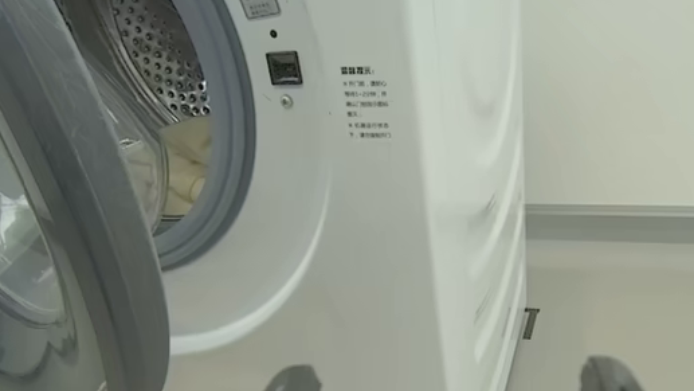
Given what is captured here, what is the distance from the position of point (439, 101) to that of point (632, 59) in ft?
2.095

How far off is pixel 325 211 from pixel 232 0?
0.491ft

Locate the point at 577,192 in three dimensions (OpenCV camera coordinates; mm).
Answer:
(385, -7, 1087)

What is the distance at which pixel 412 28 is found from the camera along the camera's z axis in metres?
0.419

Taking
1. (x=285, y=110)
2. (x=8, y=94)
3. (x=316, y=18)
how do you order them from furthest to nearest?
(x=285, y=110)
(x=316, y=18)
(x=8, y=94)

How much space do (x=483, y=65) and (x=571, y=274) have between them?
0.576 meters

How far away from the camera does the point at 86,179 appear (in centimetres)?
31.1

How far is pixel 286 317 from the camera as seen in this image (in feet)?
1.813

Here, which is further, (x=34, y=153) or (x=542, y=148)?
(x=542, y=148)

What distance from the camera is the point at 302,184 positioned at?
51.0 cm

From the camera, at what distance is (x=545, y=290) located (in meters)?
1.024

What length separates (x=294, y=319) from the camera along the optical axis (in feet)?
1.809

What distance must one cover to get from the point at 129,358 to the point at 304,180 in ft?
0.639

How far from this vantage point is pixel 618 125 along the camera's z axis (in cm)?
102.4

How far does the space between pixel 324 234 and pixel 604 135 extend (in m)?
0.695

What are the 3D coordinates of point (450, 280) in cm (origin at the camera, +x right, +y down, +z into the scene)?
(8.0, 6.5, 51.2)

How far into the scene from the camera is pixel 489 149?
2.092 ft

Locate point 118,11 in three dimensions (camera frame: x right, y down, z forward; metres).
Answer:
(-0.258, -0.208, 0.852)

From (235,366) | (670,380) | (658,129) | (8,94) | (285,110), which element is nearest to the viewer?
(8,94)

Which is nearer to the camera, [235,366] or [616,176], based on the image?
[235,366]

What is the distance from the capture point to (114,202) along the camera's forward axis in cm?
32.3

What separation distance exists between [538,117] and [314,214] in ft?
2.138
